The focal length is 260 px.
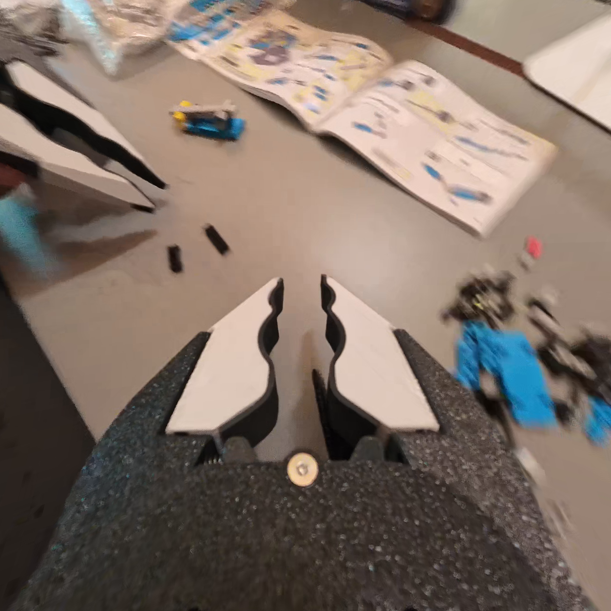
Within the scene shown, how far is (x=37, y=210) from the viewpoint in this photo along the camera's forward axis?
23.7cm

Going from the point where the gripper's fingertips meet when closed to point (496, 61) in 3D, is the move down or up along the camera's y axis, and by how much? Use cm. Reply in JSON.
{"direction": "up", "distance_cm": 24.9}

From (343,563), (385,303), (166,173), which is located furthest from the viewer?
(166,173)

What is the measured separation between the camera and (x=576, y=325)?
179 millimetres

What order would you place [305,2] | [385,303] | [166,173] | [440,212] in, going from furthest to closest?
[305,2]
[166,173]
[440,212]
[385,303]

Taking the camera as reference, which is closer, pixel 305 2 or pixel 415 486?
pixel 415 486

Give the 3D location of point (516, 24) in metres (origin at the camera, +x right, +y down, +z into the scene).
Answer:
(0.245, -0.326, 0.298)

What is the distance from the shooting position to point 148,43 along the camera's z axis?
29.8 centimetres

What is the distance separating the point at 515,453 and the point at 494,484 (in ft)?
0.457

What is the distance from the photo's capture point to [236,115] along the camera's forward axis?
10.65 inches

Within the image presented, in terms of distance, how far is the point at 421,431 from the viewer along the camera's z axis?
6.2cm

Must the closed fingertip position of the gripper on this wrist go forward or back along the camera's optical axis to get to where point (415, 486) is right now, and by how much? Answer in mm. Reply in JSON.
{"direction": "back", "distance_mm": 103}

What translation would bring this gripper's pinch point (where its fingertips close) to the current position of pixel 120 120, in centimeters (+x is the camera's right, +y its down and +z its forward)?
(-19.7, -18.4, 12.3)

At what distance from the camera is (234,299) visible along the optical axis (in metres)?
0.199

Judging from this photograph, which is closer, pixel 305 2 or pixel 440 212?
pixel 440 212

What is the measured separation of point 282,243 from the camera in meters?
0.214

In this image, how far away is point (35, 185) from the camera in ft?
0.601

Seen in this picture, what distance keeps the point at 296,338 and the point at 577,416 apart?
183 millimetres

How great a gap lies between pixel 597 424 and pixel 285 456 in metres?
0.190

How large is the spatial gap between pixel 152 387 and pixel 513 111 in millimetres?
373

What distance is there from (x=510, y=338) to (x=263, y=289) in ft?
0.549

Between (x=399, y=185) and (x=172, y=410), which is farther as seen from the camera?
(x=399, y=185)

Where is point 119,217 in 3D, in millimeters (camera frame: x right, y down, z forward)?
(-167, -79, 230)

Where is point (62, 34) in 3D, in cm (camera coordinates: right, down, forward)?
(-31.3, -35.0, 33.0)

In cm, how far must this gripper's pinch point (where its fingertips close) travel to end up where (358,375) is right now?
8.5

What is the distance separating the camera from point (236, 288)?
0.661ft

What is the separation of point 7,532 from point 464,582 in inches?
8.67
